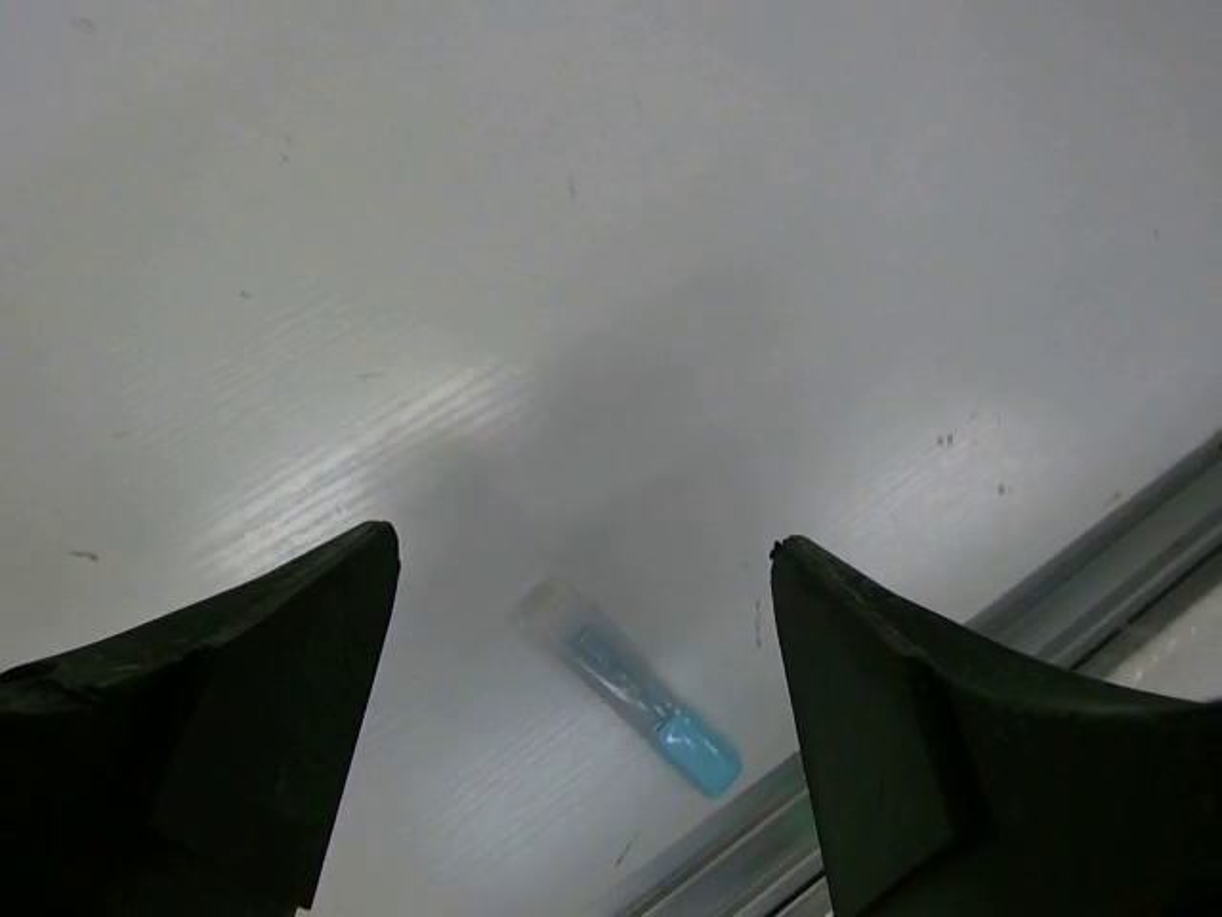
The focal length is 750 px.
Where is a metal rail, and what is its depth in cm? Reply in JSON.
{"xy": [1070, 595], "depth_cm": 37.7}
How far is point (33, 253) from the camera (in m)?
0.280
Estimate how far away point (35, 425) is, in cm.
28.1
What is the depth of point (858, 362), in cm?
35.1
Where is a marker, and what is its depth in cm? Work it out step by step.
Pixel: (631, 690)
Opposite edges: (529, 593), (735, 778)
Apparent size = sqrt((735 - 529)^2 + (778 - 593)^2) = 277 px
Actual size ≈ 12.0 cm
Distance = focal length * actual size / apparent size = 750 * 12.0 / 277 = 32.5 cm
